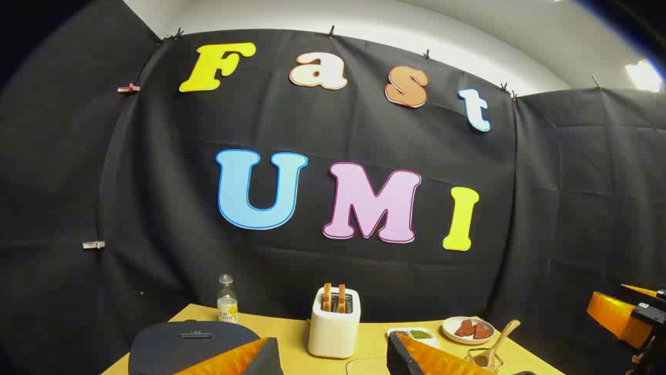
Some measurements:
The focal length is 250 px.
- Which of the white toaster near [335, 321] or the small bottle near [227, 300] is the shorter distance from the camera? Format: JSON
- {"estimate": "white toaster"}
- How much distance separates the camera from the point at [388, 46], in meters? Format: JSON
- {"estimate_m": 0.992}
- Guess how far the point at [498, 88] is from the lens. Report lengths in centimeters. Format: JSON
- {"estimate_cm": 104.3}
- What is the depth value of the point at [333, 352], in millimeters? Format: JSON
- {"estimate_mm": 491}
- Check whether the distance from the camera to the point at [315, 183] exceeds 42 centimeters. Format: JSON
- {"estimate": true}
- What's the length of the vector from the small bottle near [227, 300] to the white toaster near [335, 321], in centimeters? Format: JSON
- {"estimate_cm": 31.6}
